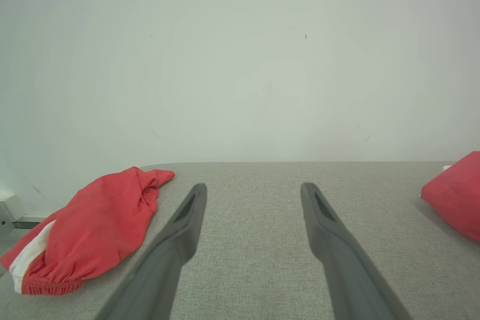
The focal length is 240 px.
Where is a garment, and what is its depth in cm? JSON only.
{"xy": [78, 244], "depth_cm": 23.1}
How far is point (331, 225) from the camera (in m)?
0.082
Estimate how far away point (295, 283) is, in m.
0.234
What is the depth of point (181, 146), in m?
0.673
